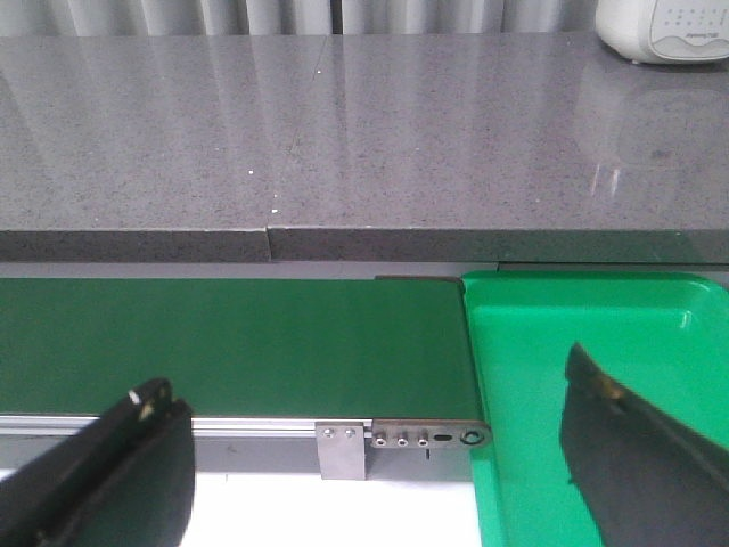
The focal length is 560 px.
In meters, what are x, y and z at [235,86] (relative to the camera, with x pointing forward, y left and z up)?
(0.823, 0.184, 0.255)

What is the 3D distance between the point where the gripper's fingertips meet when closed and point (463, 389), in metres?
0.300

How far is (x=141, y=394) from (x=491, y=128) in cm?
65.0

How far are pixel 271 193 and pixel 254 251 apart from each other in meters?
0.072

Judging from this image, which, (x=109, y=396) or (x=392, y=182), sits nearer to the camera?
(x=109, y=396)

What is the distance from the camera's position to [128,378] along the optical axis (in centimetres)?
41.6

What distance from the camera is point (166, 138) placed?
684mm

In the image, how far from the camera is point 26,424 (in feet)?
1.288

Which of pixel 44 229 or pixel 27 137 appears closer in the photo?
pixel 44 229

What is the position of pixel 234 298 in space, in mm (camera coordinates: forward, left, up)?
(481, 109, -32)

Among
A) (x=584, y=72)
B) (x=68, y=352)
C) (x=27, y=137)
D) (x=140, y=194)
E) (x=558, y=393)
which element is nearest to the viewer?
(x=68, y=352)

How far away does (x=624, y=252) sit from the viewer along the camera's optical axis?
20.64 inches

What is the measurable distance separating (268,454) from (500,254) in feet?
0.899

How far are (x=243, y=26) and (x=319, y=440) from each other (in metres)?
0.879

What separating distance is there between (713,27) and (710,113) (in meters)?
0.160

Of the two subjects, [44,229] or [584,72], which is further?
[584,72]

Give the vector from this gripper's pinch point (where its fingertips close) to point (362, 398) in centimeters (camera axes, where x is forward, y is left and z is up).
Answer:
(28.2, 0.2, -6.6)

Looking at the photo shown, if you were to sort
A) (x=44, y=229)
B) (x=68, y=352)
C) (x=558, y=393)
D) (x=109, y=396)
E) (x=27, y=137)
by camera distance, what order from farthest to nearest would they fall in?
1. (x=27, y=137)
2. (x=44, y=229)
3. (x=558, y=393)
4. (x=68, y=352)
5. (x=109, y=396)

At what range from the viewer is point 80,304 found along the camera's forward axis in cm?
48.0

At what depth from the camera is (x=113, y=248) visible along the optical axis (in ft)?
1.771

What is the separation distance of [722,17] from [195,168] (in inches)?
28.64

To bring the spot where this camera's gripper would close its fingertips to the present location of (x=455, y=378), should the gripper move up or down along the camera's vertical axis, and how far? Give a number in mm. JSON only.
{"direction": "down", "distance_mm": 54}

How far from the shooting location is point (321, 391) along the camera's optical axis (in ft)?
1.324

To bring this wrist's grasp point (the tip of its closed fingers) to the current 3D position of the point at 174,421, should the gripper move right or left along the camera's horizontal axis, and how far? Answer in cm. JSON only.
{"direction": "left", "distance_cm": 3.8}

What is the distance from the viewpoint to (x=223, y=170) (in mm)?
615

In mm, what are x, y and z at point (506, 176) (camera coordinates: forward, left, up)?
(594, -154, 89)

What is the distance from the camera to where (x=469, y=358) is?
425 mm
